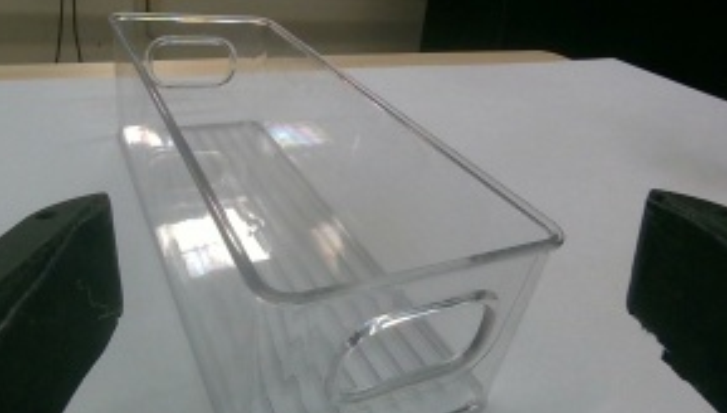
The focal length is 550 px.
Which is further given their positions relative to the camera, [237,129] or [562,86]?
[562,86]

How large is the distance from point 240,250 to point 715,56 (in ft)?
4.09

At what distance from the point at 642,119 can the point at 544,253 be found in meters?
0.44

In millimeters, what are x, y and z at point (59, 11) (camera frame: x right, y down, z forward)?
(-771, -494, 1296)

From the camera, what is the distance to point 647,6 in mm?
1214

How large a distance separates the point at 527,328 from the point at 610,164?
0.23m

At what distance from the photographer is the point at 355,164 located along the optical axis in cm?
27.0

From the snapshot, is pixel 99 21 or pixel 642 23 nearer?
pixel 642 23

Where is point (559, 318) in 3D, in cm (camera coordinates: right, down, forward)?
(8.8, 5.0, 25.7)

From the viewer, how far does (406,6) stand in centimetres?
193.2

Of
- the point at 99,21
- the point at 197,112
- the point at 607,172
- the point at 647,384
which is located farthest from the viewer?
the point at 99,21

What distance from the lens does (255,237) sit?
0.27 m

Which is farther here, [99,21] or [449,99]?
[99,21]

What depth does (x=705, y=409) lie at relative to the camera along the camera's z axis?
226 millimetres

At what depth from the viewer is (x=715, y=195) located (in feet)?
1.36

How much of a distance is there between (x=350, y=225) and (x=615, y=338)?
0.13 metres

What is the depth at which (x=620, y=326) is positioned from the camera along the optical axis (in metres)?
0.26

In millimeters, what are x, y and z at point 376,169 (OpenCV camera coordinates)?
(5, -17, 255)

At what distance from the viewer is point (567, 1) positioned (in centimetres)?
139.6

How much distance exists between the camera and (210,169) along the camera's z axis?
31.6 centimetres

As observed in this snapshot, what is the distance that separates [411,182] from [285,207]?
0.09 metres

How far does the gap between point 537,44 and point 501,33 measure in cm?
14.1

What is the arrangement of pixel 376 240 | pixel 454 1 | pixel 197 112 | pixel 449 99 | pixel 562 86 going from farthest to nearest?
pixel 454 1
pixel 562 86
pixel 449 99
pixel 197 112
pixel 376 240
